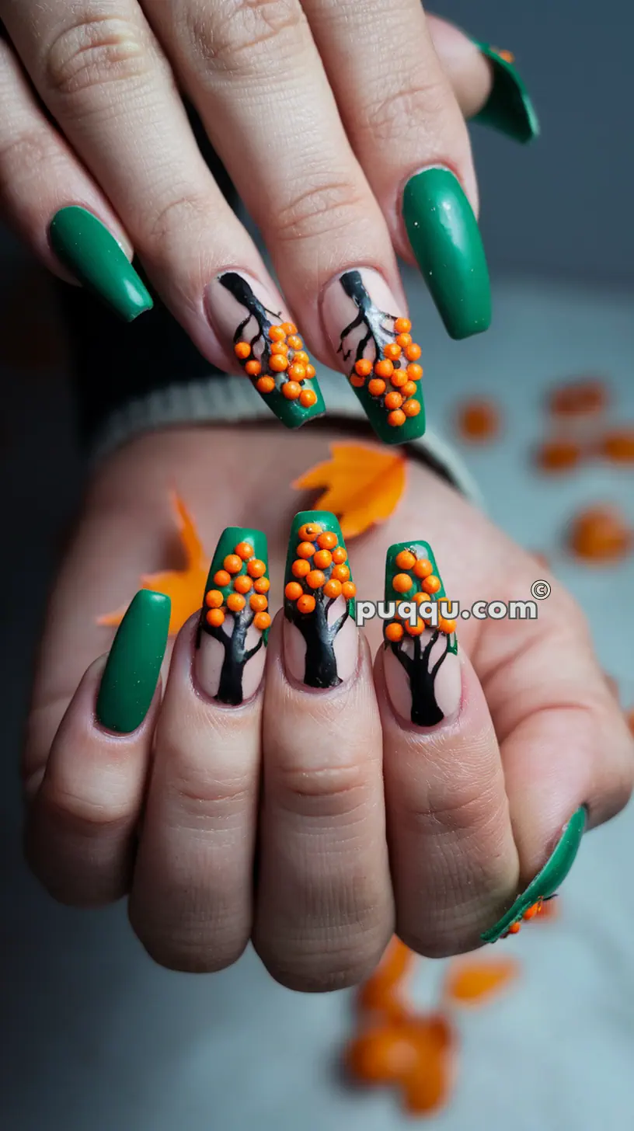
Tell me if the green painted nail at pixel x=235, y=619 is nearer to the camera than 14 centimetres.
No
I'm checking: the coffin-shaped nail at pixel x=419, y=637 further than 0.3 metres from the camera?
No
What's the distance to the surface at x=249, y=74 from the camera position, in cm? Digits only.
18
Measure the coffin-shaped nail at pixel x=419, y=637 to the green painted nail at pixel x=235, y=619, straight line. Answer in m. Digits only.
0.02
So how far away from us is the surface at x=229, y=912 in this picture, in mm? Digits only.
183
